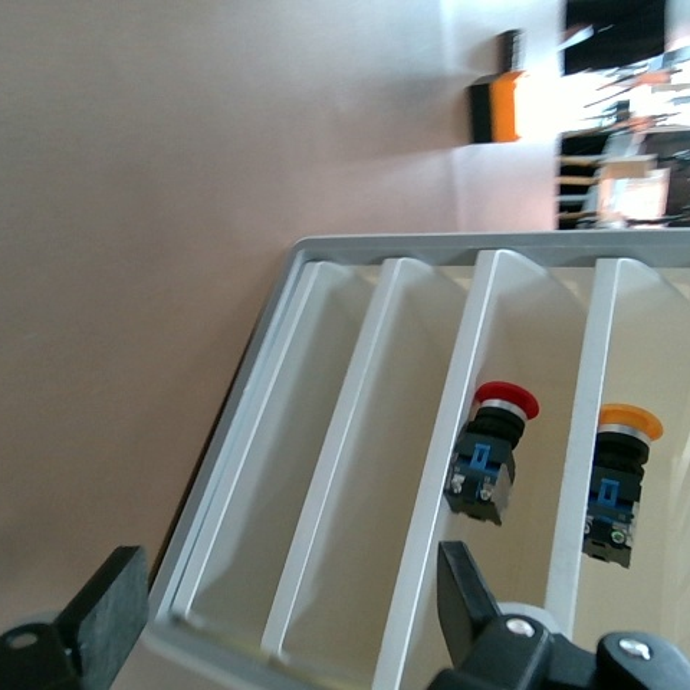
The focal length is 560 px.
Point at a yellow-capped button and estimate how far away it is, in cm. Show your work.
Pixel: (614, 480)
Opposite edges: (597, 559), (635, 407)
Apparent size = √((635 − 597)² + (559 − 407)²) = 157 px
True size ≈ 8.3 cm
Depth = focal length × true size ÷ apparent size = 560 × 8.3 ÷ 157 = 29.6 cm
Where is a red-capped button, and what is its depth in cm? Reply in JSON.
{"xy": [488, 446], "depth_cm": 31.0}
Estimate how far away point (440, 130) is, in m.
0.656
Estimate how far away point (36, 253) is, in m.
0.245
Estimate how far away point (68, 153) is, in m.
0.253
